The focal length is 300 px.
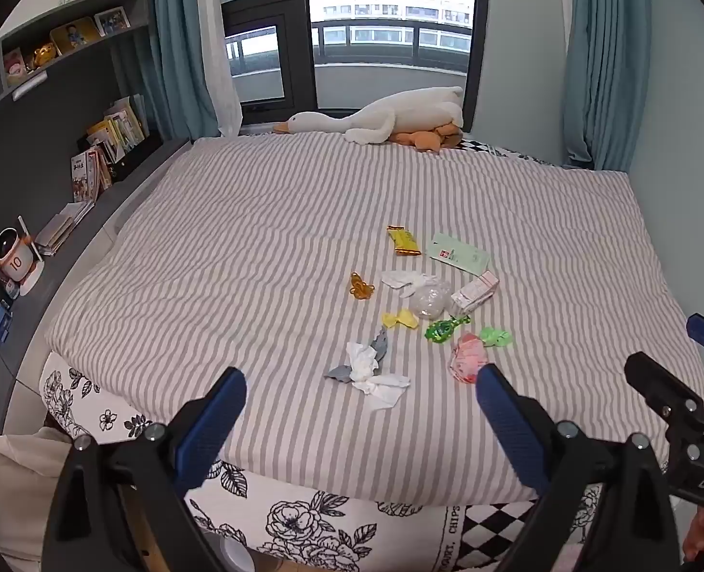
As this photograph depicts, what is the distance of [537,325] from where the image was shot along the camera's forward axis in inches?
21.20

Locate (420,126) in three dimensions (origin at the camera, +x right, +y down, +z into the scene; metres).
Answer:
(0.251, -0.592, 0.967)

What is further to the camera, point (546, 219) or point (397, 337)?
point (546, 219)

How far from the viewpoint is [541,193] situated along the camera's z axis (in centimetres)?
78.1

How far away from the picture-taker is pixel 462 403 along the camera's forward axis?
0.435m

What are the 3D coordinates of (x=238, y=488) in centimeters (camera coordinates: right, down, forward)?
(-19.8, 34.6, 39.2)

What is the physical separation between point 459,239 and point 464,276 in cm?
11.8

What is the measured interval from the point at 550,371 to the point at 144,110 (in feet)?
5.723

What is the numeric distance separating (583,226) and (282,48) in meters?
1.394

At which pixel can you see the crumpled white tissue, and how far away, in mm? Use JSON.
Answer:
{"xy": [371, 376], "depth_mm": 457}

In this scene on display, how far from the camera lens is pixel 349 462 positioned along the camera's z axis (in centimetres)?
38.6

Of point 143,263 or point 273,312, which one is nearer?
point 273,312

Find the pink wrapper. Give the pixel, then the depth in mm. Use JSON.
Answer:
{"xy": [467, 364], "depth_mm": 444}

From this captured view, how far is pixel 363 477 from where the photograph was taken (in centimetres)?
37.4

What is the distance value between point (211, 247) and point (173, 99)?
0.921 meters

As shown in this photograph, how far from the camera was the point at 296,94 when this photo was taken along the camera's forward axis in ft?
3.891

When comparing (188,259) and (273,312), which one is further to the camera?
(188,259)

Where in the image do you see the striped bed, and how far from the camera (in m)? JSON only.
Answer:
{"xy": [262, 246], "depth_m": 0.713}

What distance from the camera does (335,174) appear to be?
2.903ft

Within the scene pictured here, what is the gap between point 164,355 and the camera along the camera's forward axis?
1.627 feet
